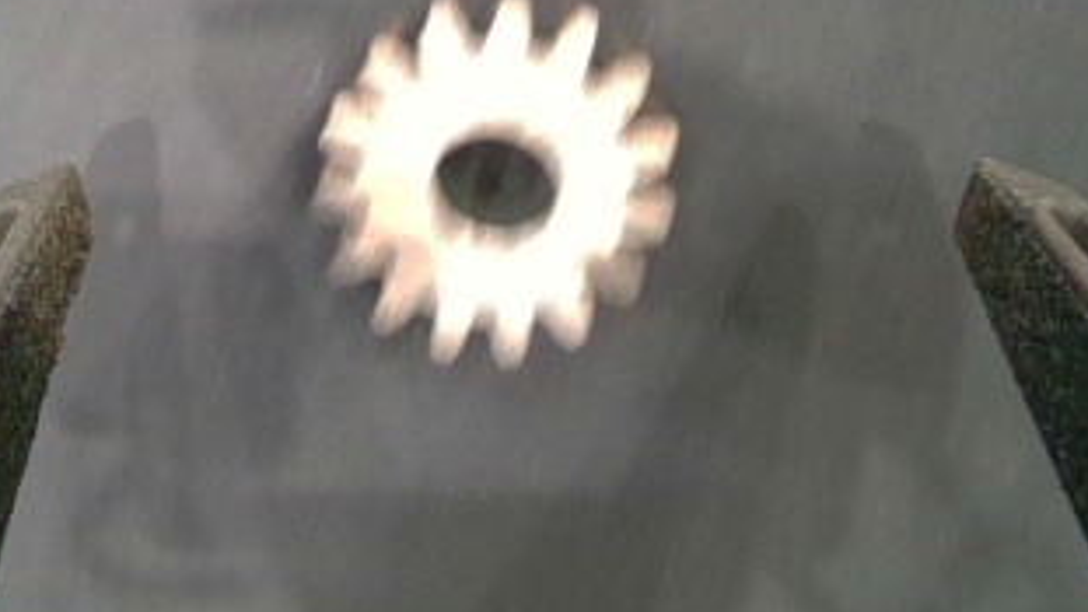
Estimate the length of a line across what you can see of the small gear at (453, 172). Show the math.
Physical span ≈ 4.1 cm
Opposite edges: (328, 166), (664, 184)
Apparent span = √((664 − 328)² + (184 − 166)²) = 336 px
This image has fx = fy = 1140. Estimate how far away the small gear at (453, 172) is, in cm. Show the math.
Distance = focal length × physical span / apparent span = 1140 × 4.1 / 336 = 13.9 cm
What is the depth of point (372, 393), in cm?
16.5
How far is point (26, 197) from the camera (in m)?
0.114
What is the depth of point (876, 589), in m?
0.170
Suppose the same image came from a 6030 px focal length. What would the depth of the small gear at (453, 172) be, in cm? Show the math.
Distance = focal length × physical span / apparent span = 6030 × 4.1 / 336 = 73.6 cm
